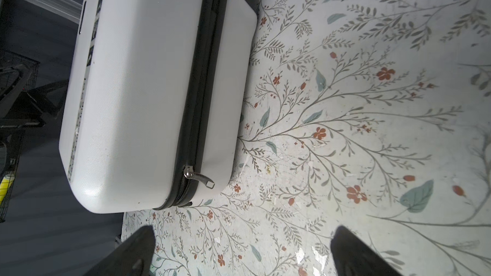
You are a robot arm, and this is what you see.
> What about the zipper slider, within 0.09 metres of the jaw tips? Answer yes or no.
no
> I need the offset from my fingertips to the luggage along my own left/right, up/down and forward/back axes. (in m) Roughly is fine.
0.09 to the left / 0.02 up / 0.13 forward
